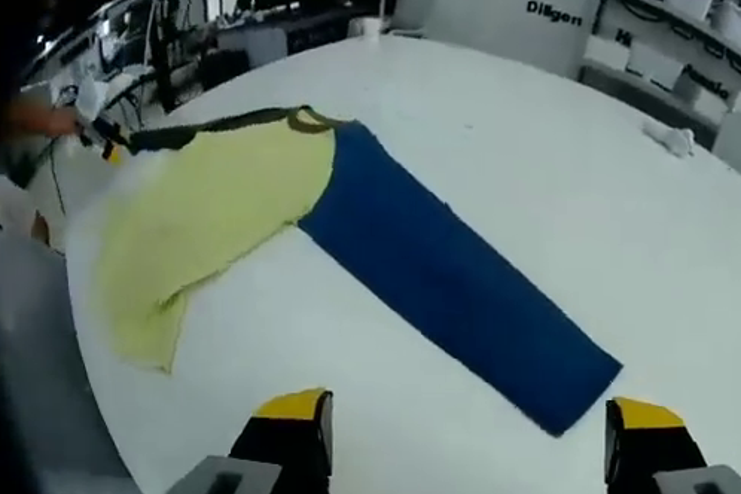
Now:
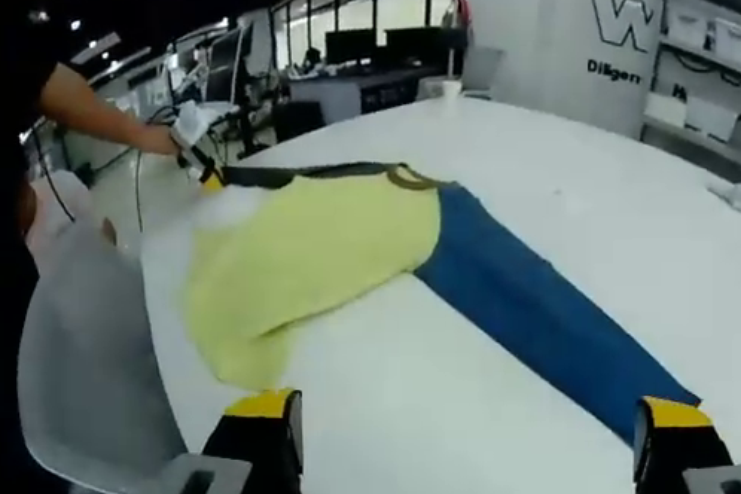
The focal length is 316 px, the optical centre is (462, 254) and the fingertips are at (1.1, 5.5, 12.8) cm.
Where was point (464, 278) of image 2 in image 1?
[353, 226]
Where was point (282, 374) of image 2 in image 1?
[176, 346]
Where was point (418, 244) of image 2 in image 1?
[308, 191]
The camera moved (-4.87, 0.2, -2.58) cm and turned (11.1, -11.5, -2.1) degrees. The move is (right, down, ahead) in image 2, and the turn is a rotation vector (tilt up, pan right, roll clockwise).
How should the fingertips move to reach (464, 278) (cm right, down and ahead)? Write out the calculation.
Same point in image 1: (353, 226)
Lens distortion: too large to triangulate
Depth ≈ 33.3 cm
Right of the camera = (x - centre x) · depth / focal length = (464 - 462) · 33.3 / 316 = 0.2 cm
Down from the camera = (y - centre y) · depth / focal length = (278 - 254) · 33.3 / 316 = 2.5 cm
Offset = (right, down, depth) - fingertips = (0.2, 2.5, 33.3) - (1.1, 5.5, 12.8) = (-0.9, -3.0, 20.5) cm
Would the fingertips close on that exact spot? no
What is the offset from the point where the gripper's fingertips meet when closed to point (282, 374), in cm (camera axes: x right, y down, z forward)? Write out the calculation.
Same point in image 1: (176, 346)
Lens distortion: too large to triangulate
Depth ≈ 22.8 cm
Right of the camera ≈ -15.7 cm
Down from the camera ≈ 10.5 cm
Offset = (right, down, depth) - fingertips = (-15.7, 10.5, 22.8) - (1.1, 5.5, 12.8) = (-16.8, 5.0, 10.0) cm
Would the fingertips close on that exact spot? no
